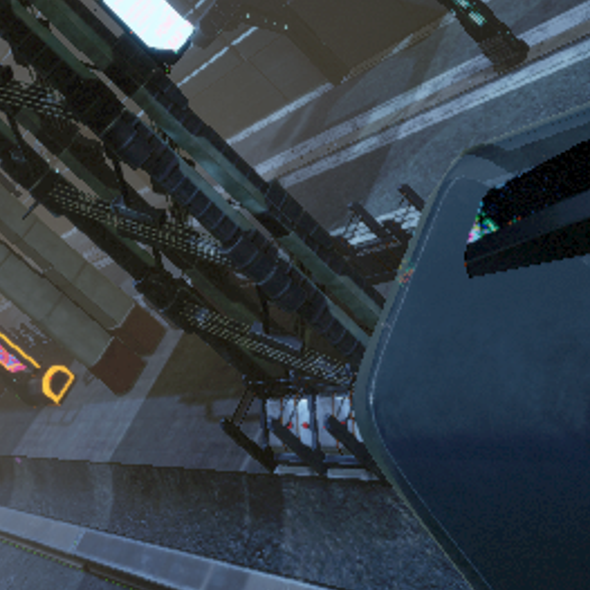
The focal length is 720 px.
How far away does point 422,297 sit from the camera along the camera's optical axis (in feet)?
14.4

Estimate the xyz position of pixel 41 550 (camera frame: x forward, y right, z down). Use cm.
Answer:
(1853, -654, 644)

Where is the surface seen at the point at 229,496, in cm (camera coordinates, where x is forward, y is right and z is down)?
(1388, -132, 359)

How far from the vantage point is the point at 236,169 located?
10054 millimetres

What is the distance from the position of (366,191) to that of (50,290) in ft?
26.8

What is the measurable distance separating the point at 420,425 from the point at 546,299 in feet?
4.99

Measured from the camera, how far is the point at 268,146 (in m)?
24.6

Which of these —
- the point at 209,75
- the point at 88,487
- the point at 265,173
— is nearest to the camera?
the point at 88,487

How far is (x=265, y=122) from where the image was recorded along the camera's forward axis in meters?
26.8

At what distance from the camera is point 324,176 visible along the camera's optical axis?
1947 centimetres

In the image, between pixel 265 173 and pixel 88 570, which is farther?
pixel 265 173

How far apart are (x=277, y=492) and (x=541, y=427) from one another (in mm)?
8566

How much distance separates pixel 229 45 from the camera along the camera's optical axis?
25.0 metres

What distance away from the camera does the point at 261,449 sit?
1250 centimetres

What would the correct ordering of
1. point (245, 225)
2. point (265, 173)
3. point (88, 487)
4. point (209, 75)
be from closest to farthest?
point (245, 225), point (88, 487), point (265, 173), point (209, 75)

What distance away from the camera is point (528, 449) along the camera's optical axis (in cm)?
471

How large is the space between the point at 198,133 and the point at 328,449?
5.18 metres

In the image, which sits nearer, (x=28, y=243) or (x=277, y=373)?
(x=277, y=373)

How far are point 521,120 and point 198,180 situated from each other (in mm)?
7716

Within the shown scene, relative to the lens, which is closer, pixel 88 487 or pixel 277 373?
pixel 277 373

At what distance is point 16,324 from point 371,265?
25.0 meters

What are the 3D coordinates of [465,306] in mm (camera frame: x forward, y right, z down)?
(4605, 946, 25)

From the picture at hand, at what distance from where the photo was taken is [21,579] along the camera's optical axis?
1871 centimetres
